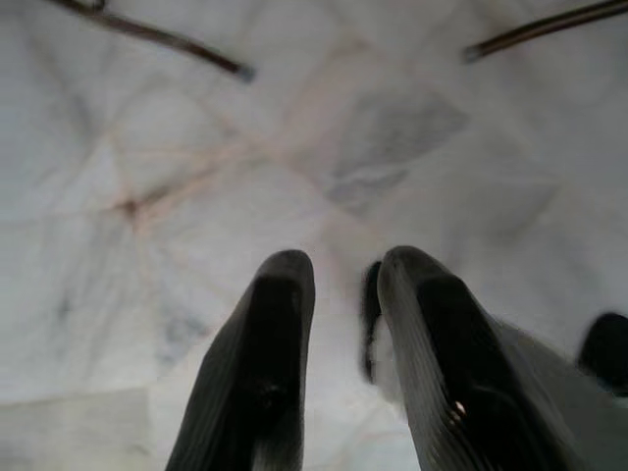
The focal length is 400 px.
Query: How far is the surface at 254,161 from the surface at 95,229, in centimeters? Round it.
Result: 32 centimetres
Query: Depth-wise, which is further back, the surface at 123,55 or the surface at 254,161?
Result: the surface at 123,55
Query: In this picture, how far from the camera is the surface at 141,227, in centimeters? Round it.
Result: 70 centimetres
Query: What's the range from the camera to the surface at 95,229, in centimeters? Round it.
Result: 72 centimetres
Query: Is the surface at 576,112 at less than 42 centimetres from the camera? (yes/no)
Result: no
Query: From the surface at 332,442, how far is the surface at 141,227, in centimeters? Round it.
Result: 49 centimetres
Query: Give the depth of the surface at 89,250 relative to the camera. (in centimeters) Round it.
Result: 72 centimetres
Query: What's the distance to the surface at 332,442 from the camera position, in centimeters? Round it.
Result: 64 centimetres
